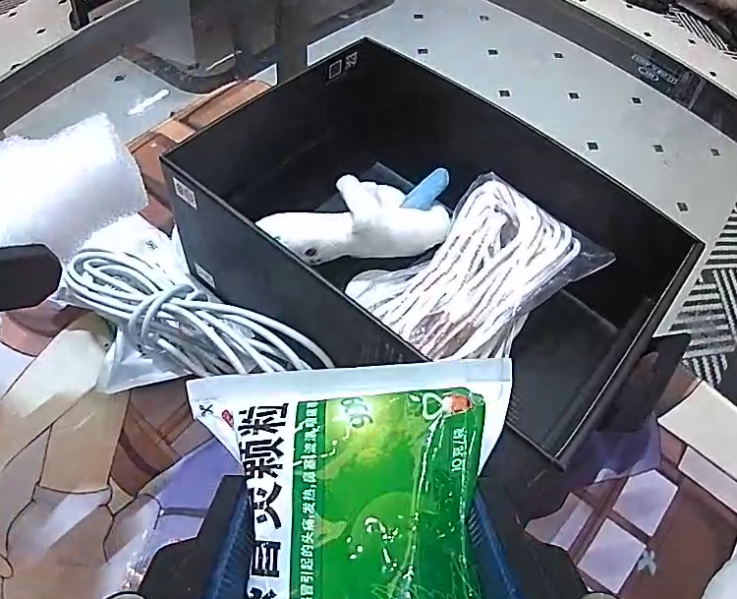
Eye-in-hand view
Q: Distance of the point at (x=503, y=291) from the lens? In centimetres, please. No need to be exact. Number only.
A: 23
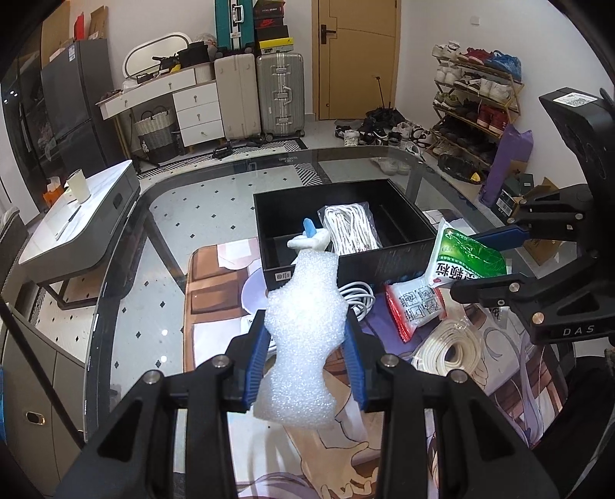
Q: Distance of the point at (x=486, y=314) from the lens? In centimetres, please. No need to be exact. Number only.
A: 22
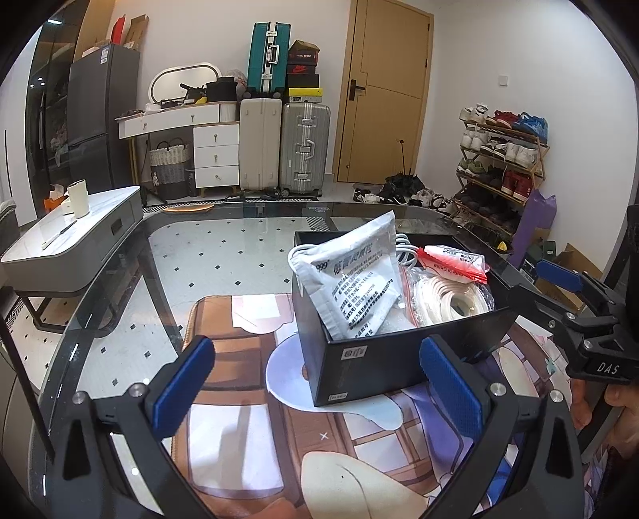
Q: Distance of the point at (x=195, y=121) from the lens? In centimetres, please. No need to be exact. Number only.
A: 132
